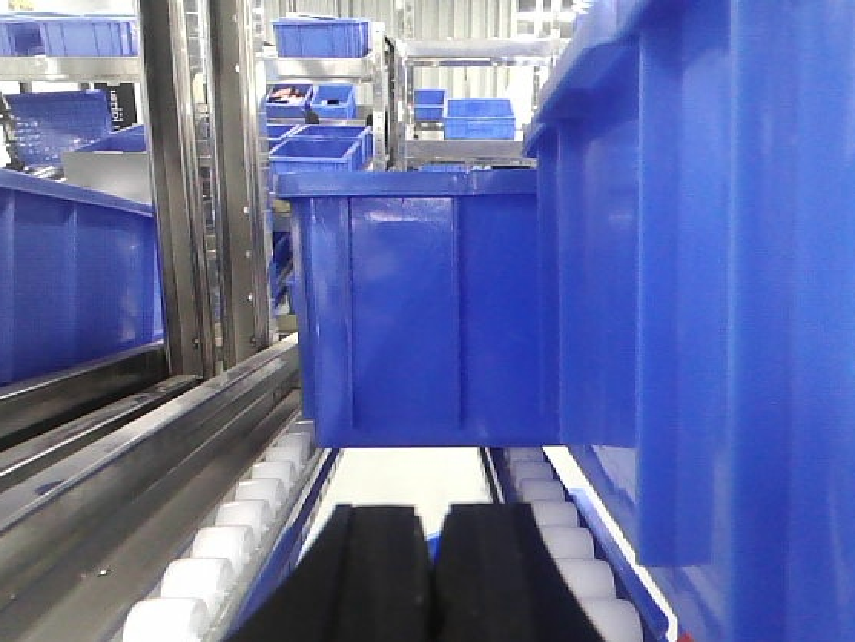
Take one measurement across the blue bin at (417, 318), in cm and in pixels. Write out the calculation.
Real span ≈ 17.3 cm
Edges: (412, 173), (423, 445)
Span in pixels = √((423 - 412)² + (445 - 173)²) = 272 px
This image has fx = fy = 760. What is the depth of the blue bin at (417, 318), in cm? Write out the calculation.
Distance from the camera = focal length × real span / span in pixels = 760 × 17.3 / 272 = 48.3 cm
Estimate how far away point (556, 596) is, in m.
0.09
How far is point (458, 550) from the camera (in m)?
0.10
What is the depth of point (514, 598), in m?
0.09
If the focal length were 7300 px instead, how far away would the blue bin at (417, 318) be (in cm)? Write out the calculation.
Distance from the camera = focal length × real span / span in pixels = 7300 × 17.3 / 272 = 464.3 cm
